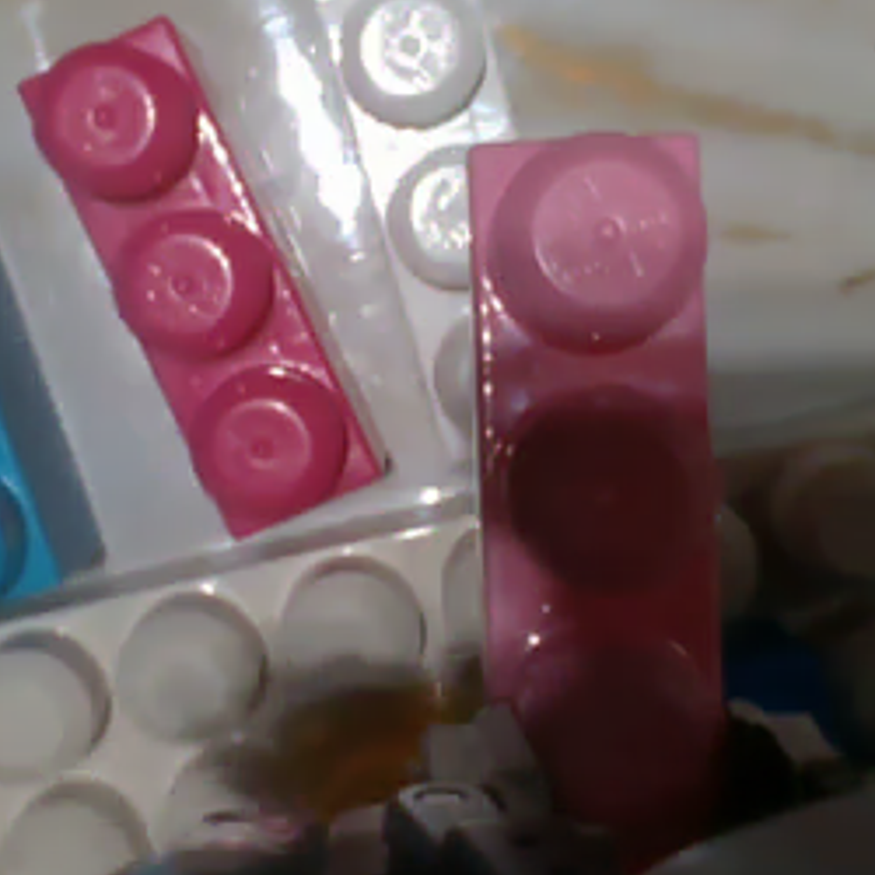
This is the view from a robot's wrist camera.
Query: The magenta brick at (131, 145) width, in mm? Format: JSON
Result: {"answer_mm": 29}
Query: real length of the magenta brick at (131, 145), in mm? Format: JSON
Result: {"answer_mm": 87}
